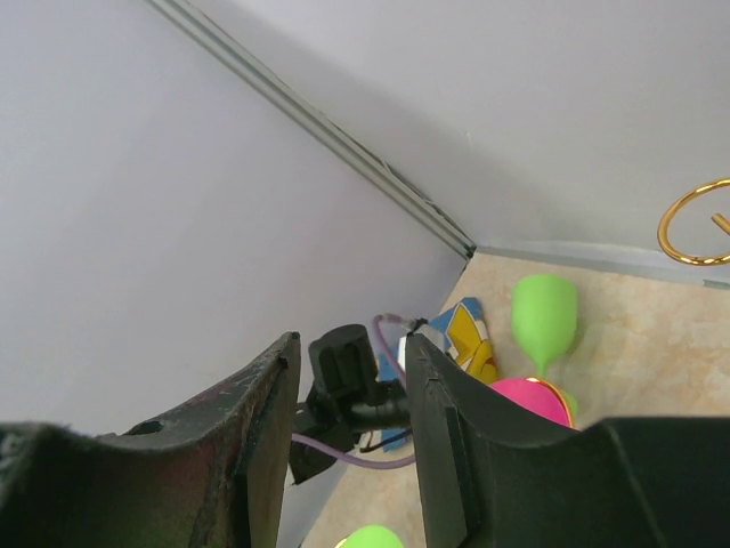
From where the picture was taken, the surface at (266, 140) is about 28.7 inches away.
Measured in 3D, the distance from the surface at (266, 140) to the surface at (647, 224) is 22.0 inches.
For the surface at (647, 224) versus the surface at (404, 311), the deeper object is the surface at (404, 311).
